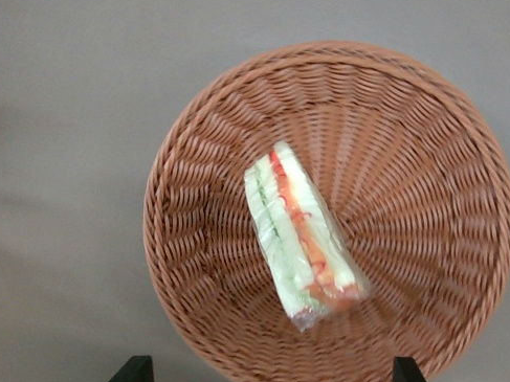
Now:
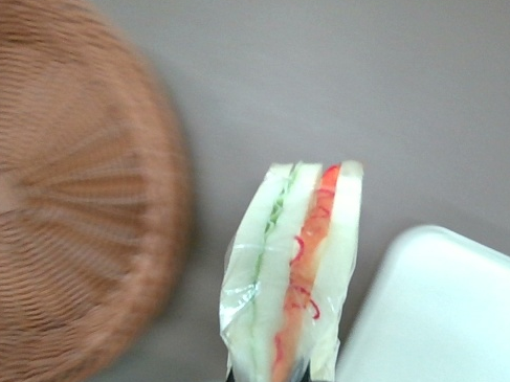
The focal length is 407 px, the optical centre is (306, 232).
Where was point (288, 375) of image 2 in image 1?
moved
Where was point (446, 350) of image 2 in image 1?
out of view
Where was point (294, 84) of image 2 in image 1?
out of view
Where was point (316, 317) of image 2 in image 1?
moved
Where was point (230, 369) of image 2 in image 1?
on the gripper
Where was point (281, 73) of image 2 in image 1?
out of view
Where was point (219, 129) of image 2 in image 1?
[506, 138]
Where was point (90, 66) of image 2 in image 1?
[420, 109]
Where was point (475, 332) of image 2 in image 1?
out of view
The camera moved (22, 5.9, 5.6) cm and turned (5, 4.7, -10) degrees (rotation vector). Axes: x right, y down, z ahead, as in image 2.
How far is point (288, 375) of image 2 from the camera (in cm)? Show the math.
In image 1: it moved, so can't triangulate
Depth ≈ 12.2 cm
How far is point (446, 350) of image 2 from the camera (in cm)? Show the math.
In image 1: out of view, so can't triangulate
Depth ≈ 33.7 cm
